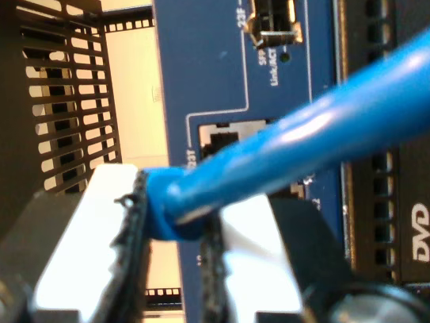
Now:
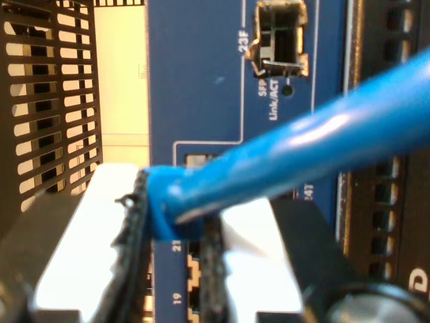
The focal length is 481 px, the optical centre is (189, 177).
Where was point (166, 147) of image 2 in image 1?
[180, 121]
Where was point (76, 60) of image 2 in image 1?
[91, 81]
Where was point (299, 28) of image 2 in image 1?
[290, 0]
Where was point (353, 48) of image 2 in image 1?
[339, 10]
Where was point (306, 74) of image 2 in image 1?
[300, 40]
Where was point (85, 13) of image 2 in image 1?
[97, 35]
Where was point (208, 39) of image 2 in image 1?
[210, 18]
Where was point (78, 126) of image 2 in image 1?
[98, 143]
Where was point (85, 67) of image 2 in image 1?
[101, 86]
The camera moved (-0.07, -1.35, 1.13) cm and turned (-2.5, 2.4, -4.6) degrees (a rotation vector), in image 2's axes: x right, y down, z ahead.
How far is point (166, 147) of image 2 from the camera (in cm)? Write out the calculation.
Same point in image 1: (180, 121)
Lens distortion: small
Without the rotation = (180, 121) rotated by (2.5, -2.4, 4.6) degrees = (165, 98)
Disparity in y = 98 - 147 = -49 px
Pixels from centre = 98 - 177 = -79 px
Depth = (focal length · move down - pixels from centre · move ahead) / disparity = (481 · (-1.35) - (-79) · 1.13) / (-49) = (-649.35 - (-89.27)) / (-49) = -560.08 / (-49) = 11.4 cm
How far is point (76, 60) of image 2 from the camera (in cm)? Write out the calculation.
Same point in image 1: (91, 81)
Lens distortion: small
Without the rotation = (91, 81) rotated by (2.5, -2.4, 4.6) degrees = (78, 49)
Disparity in y = 49 - 60 = -11 px
Pixels from centre = 49 - 177 = -128 px
Depth = (focal length · move down - pixels from centre · move ahead) / disparity = (481 · (-1.35) - (-128) · 1.13) / (-11) = (-649.35 - (-144.64)) / (-11) = -504.71 / (-11) = 45.9 cm
